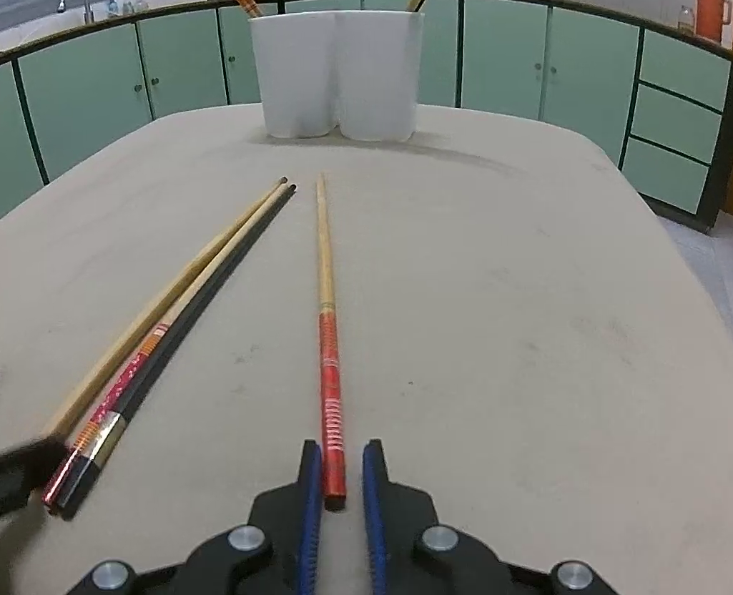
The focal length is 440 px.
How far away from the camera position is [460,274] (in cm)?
20.7

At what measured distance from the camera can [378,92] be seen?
35.6 centimetres

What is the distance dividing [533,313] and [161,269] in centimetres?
18.6

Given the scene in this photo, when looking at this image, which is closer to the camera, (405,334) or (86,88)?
(405,334)

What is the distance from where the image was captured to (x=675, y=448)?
0.411 feet

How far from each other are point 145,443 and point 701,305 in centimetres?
27.8

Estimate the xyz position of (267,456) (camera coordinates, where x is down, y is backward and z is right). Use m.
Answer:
(0.049, -0.128, -0.031)

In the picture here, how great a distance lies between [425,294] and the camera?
19.5 centimetres

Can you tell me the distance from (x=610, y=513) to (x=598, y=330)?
0.295ft

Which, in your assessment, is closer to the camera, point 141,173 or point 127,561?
point 127,561

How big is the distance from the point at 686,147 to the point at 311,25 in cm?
169.6

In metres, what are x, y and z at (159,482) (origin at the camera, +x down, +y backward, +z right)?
(0.057, -0.118, -0.065)

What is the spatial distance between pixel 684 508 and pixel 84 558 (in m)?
0.19

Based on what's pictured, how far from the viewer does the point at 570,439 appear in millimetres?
132

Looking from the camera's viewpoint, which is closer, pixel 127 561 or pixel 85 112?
pixel 127 561

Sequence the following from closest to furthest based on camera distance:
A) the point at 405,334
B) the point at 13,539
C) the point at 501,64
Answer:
the point at 13,539 → the point at 405,334 → the point at 501,64

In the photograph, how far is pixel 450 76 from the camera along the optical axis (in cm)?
173.2

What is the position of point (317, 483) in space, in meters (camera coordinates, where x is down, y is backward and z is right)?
(0.045, -0.099, -0.012)

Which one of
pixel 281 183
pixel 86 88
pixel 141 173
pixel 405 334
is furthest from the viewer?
pixel 86 88

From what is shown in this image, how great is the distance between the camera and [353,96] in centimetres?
36.5

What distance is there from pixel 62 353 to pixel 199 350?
0.07 metres

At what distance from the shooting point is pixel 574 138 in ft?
1.45

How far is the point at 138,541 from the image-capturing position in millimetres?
101
